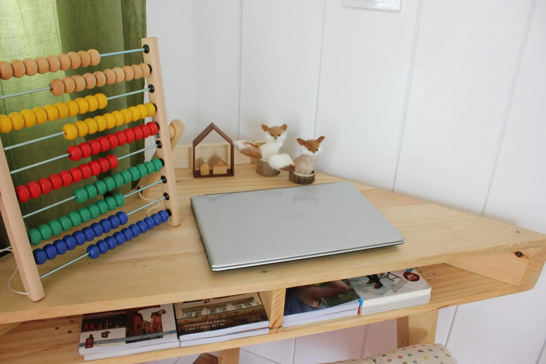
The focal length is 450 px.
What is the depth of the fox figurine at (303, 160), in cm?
108.3
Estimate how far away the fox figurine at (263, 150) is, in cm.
113.1
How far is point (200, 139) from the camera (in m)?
1.106
